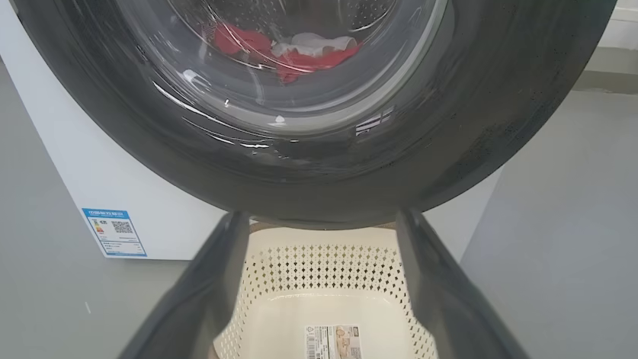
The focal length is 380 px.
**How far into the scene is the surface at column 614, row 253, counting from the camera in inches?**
Approximately 26.4 inches

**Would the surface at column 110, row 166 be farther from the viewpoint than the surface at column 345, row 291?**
No

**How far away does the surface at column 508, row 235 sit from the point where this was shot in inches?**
Approximately 27.4 inches

